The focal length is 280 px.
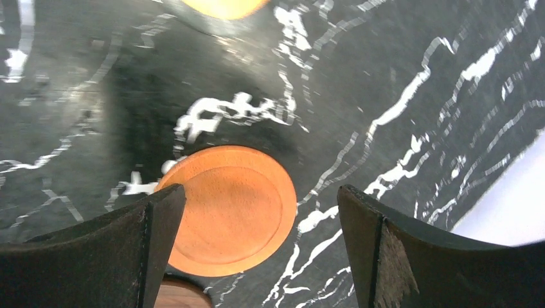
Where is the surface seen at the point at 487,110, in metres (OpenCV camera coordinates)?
(0.166, -0.036, 0.213)

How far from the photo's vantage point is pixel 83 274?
7.1cm

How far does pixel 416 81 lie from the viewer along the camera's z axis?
0.598 ft

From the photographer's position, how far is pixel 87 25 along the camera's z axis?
0.12 m

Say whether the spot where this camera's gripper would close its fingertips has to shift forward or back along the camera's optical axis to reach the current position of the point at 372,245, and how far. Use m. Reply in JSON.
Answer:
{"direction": "back", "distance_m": 0.050}

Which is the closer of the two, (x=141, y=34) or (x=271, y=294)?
(x=141, y=34)

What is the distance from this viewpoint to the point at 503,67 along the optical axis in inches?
7.92

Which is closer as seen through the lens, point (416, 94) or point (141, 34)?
point (141, 34)

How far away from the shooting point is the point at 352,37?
157mm

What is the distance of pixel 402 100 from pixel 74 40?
0.18 metres

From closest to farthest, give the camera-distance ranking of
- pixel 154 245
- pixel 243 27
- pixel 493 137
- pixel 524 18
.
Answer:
pixel 154 245, pixel 243 27, pixel 524 18, pixel 493 137

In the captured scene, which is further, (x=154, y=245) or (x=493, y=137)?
(x=493, y=137)

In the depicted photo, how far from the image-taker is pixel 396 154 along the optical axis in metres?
0.20

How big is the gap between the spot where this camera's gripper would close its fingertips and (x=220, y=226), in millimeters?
36

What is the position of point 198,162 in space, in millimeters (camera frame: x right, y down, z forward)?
(-39, 3, 146)

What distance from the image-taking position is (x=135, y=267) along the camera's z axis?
9.8cm

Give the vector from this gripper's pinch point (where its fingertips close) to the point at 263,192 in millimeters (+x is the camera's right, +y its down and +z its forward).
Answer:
(2, 3, 14)

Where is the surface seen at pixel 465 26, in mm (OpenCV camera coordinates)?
(124, -84, 178)

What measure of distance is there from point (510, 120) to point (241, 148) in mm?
226

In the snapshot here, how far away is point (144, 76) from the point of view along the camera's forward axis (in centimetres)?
13.2

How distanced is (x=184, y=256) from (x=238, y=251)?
0.105 feet

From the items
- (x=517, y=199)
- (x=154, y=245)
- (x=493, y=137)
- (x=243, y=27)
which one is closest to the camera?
(x=154, y=245)

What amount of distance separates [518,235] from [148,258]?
1.055ft

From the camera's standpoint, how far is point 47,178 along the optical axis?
0.446ft

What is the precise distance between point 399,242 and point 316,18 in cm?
12.0

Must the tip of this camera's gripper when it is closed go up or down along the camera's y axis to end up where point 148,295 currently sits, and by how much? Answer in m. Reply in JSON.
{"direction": "down", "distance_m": 0.037}
